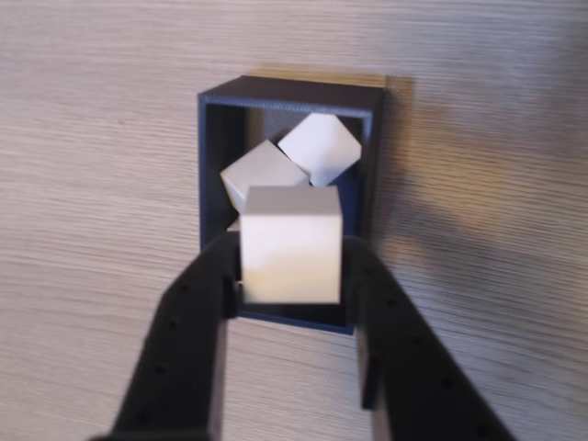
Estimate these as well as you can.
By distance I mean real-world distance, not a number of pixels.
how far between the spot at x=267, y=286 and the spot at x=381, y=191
3.0in.

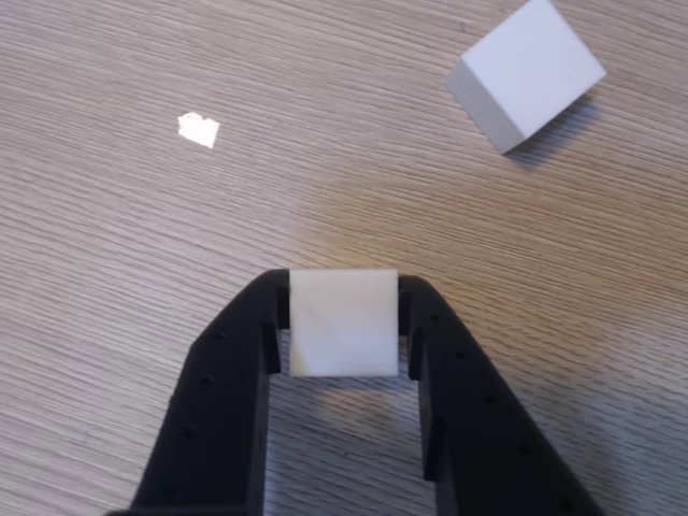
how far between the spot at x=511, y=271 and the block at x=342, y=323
2.4in.

